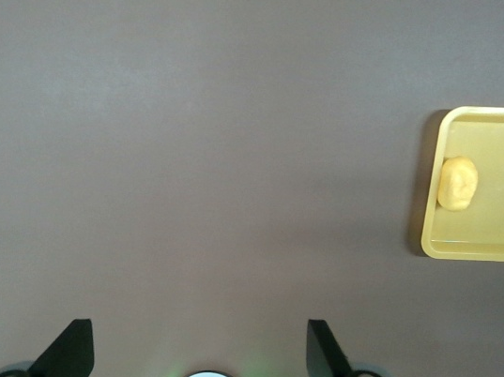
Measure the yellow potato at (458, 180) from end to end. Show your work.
Physical size ≈ 8.9 cm
Opposite edges: (454, 210), (462, 157)
Size in pixels = sqrt((462 - 454)^2 + (210 - 157)^2) = 54 px
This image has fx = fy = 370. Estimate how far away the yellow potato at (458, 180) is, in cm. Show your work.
Distance = focal length * physical size / size in pixels = 370 * 8.9 / 54 = 61.0 cm
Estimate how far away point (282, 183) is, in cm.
64.1
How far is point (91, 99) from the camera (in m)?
0.622
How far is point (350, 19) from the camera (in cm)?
57.8
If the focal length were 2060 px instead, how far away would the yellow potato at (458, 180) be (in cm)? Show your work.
Distance = focal length * physical size / size in pixels = 2060 * 8.9 / 54 = 339.5 cm
